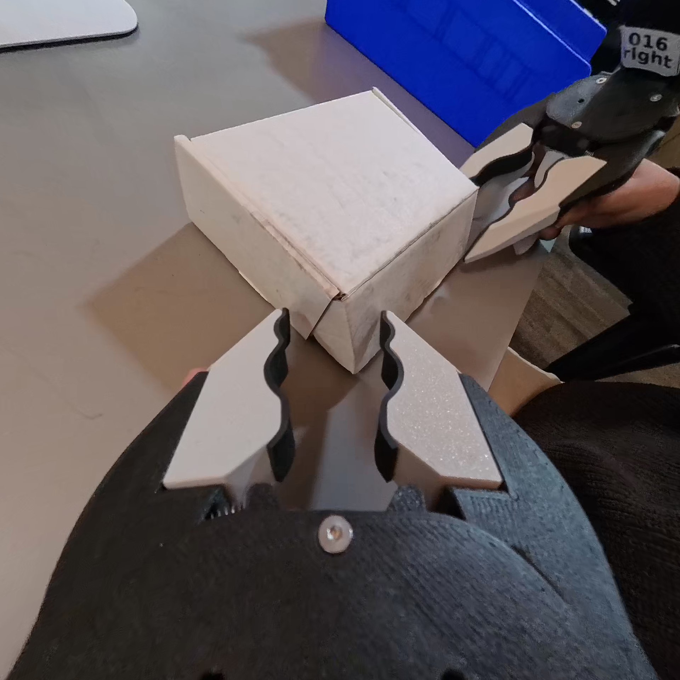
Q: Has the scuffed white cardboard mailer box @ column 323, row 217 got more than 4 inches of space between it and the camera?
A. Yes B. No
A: A
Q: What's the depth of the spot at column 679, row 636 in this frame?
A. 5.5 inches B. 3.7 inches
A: A
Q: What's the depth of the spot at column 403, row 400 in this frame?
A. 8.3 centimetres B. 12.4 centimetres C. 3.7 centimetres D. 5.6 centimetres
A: A
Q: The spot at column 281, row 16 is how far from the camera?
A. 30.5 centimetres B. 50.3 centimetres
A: A
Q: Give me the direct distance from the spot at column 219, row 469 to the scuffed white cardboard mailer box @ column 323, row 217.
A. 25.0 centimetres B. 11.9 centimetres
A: B
